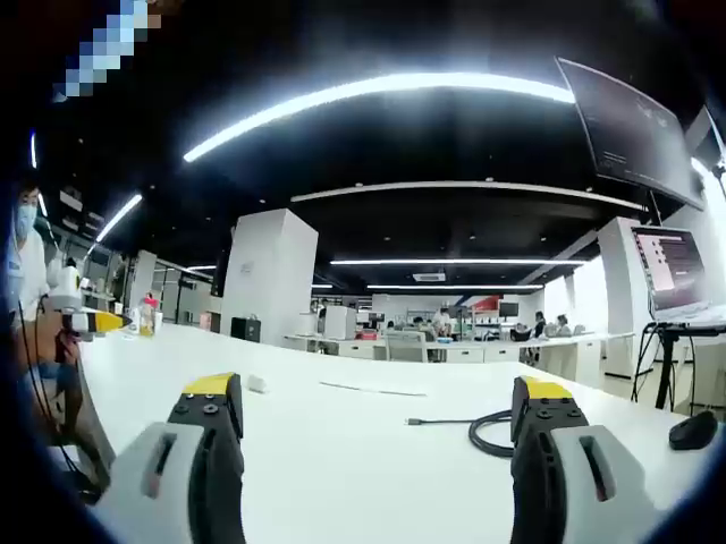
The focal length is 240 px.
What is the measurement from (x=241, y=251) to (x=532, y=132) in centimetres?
440.4

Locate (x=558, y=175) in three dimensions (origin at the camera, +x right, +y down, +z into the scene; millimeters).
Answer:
(2508, -1396, 2363)

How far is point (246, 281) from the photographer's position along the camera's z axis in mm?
3247

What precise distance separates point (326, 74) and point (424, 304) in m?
5.016

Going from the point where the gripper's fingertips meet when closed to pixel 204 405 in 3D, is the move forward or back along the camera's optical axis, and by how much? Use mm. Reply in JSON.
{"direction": "back", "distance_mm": 63}

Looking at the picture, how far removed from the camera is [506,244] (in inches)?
172.86

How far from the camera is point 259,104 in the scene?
67.38 inches

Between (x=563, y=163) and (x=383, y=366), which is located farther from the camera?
(x=563, y=163)

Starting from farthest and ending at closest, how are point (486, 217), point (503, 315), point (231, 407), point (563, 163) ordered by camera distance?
1. point (503, 315)
2. point (486, 217)
3. point (563, 163)
4. point (231, 407)

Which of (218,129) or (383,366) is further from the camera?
(218,129)

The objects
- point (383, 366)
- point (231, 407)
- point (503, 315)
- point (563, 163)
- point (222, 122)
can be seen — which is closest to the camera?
point (231, 407)

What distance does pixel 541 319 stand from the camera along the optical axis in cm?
416.8

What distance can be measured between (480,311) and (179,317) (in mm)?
7900

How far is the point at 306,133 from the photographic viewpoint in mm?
2257

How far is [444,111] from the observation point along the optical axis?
1.931 meters

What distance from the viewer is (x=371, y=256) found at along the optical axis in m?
5.410

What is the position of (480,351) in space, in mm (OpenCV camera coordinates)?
(1104, 805, 2288)

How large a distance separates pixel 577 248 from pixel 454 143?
4012mm

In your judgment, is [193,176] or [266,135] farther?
[193,176]

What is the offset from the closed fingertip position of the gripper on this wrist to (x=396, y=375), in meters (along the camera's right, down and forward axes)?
(0.060, 0.301, 0.677)

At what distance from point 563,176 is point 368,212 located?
10.252 ft

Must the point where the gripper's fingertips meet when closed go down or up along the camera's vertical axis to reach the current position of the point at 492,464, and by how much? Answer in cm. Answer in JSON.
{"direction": "down", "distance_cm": 17.0}

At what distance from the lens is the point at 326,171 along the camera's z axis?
2.906 m

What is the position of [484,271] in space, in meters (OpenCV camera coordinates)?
(2.690, -0.120, 5.522)

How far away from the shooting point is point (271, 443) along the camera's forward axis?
234 millimetres

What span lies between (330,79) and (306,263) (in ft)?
9.609

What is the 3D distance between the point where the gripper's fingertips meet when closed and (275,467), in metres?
0.203
